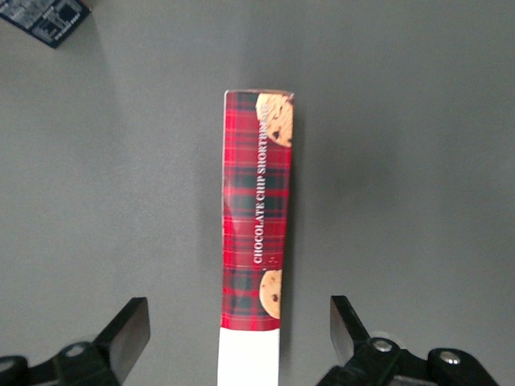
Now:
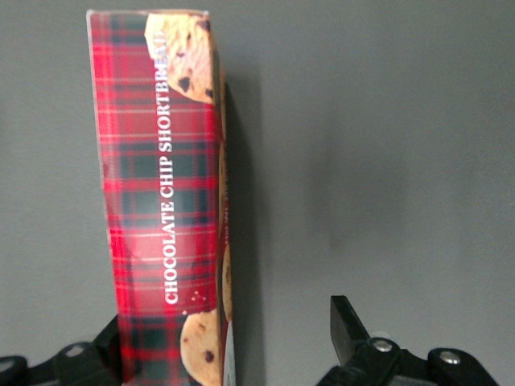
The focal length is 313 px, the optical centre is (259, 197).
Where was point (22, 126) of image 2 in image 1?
[132, 142]
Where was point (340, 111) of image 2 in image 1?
[353, 146]
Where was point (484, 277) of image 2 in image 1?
[449, 273]
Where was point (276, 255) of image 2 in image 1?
[299, 245]
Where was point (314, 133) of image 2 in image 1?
[333, 161]
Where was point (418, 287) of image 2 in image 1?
[400, 277]
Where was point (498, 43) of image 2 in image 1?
[468, 106]
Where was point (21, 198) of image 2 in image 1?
[125, 192]
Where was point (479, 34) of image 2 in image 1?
[456, 99]
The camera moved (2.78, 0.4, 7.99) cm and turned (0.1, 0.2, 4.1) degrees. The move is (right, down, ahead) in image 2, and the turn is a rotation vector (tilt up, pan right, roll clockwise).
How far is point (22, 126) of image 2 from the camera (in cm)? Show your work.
Same point in image 1: (132, 142)
Lens distortion: small
Corrected for the turn = (132, 142) rotated by (-0.1, -0.2, -4.1) degrees = (127, 152)
Parallax in x = 127 − 22 = 105 px
Pixels from centre = 127 − 259 = -132 px
Depth = (focal length × move right − pixels from centre × move ahead) ÷ parallax = (313 × 2.78 − (-132) × 7.99) ÷ 105 = (870.14 − (-1054.68)) ÷ 105 = 1924.82 ÷ 105 = 18.3 cm
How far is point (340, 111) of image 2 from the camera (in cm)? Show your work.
Same point in image 1: (353, 146)
Lens distortion: small
Corrected for the turn = (353, 146) rotated by (-0.1, -0.2, -4.1) degrees = (348, 140)
Parallax in y = 140 − 111 = 29 px
Pixels from centre = 140 − 197 = -57 px
Depth = (focal length × move down − pixels from centre × move ahead) ÷ parallax = (313 × 0.4 − (-57) × 7.99) ÷ 29 = (125.2 − (-455.43)) ÷ 29 = 580.63 ÷ 29 = 20.0 cm
